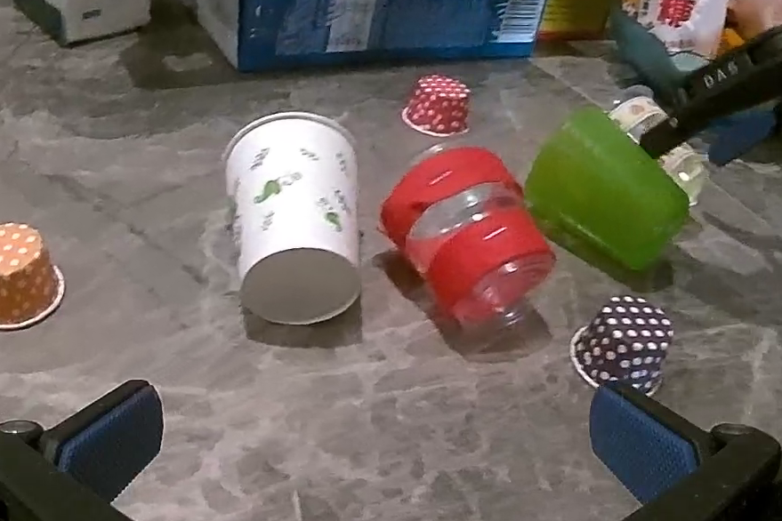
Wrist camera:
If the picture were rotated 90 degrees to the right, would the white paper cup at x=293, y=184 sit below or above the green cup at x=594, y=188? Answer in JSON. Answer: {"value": "above"}
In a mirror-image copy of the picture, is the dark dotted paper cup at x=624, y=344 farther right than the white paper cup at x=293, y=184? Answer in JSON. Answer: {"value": "no"}
